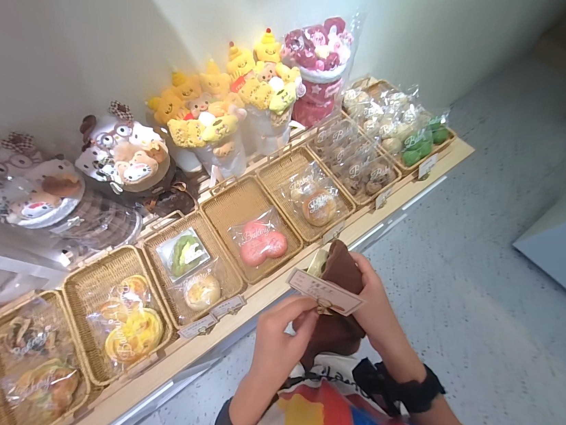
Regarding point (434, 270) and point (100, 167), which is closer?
point (100, 167)

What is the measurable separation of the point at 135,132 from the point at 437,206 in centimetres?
186.8

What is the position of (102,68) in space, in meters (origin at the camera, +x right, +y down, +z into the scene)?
(-0.445, -0.356, 0.587)

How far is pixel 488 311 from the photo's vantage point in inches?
56.30

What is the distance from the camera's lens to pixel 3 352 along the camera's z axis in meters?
0.612

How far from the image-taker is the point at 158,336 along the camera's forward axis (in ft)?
2.009

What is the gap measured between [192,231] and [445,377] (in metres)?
1.567

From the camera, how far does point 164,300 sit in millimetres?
640

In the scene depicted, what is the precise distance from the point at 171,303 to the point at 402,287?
137.6 centimetres

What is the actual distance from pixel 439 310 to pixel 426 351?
0.818 feet

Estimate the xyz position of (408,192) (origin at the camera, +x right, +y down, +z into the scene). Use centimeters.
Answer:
(44.8, -7.2, 85.2)

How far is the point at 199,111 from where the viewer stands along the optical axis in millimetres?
630

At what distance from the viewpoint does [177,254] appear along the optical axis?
0.686m

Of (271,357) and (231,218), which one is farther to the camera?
(231,218)

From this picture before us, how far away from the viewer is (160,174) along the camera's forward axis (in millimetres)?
600

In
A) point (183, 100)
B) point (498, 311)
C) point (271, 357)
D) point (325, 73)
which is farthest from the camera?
point (498, 311)

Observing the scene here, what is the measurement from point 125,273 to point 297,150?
0.673 meters

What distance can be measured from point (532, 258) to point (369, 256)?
1040 millimetres

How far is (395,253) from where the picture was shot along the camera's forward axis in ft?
5.154

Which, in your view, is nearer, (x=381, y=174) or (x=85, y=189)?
(x=85, y=189)

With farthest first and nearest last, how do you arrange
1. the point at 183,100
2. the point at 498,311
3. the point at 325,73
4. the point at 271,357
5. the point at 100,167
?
the point at 498,311
the point at 325,73
the point at 183,100
the point at 100,167
the point at 271,357

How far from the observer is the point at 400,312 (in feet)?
4.776

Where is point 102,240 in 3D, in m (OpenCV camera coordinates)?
(-0.507, 0.080, 0.670)
